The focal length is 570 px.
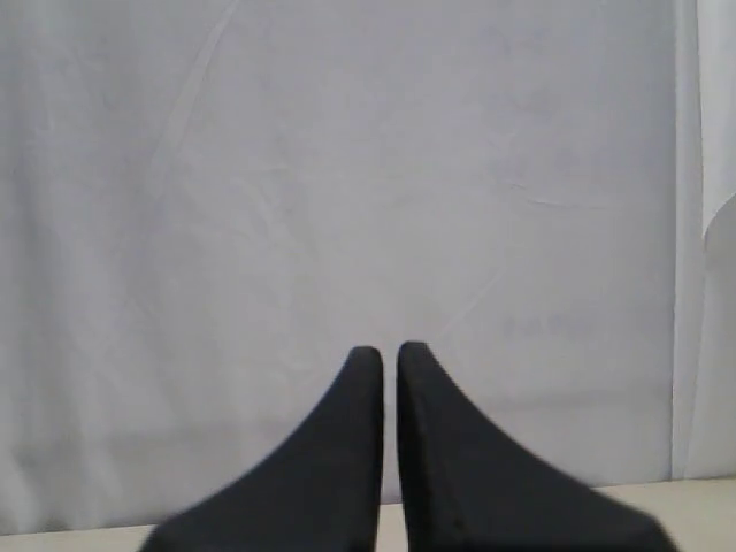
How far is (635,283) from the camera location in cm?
70.4

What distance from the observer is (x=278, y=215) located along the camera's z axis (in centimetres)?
71.8

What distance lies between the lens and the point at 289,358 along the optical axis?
733 millimetres

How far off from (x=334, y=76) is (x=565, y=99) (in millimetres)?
285

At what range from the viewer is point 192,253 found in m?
0.723

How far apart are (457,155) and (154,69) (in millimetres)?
390

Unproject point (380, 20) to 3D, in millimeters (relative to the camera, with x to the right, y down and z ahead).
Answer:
(16, -289, 707)

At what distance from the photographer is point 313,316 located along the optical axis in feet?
2.385

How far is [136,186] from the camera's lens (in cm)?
71.6

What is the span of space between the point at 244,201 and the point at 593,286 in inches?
17.71

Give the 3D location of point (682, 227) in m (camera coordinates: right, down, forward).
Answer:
(0.372, -0.031, 0.674)

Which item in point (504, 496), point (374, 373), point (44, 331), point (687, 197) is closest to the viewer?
point (504, 496)

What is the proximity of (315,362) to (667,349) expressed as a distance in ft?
1.443

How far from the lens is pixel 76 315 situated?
2.405 feet

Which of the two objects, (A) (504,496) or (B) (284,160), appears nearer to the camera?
(A) (504,496)

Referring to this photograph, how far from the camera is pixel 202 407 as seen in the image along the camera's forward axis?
29.20 inches

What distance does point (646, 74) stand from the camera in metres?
0.691

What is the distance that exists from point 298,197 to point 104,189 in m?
0.243

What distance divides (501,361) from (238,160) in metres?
0.419

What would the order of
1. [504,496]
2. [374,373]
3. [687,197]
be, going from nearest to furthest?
[504,496] → [374,373] → [687,197]

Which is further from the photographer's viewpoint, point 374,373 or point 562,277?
point 562,277

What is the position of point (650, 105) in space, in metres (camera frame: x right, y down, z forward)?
(0.343, -0.179, 0.692)

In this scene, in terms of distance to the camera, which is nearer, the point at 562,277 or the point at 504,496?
the point at 504,496
